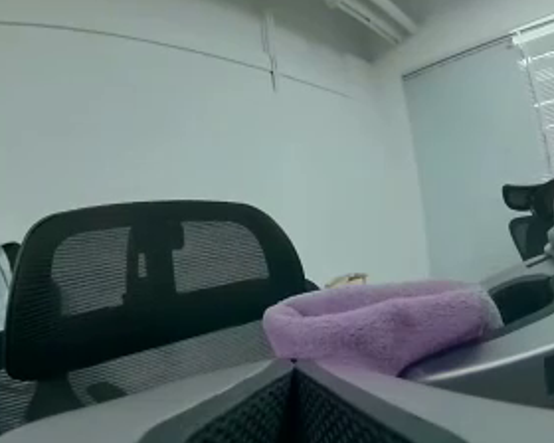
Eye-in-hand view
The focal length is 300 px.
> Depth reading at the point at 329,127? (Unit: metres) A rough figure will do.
2.2 metres.
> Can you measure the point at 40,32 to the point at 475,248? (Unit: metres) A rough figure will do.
3.1 metres.
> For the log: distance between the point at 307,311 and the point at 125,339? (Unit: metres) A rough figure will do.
0.3 metres.
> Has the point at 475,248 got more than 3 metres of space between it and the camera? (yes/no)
No.
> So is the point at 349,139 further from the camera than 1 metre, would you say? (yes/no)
Yes.
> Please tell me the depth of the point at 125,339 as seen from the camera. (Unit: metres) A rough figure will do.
0.3 metres.
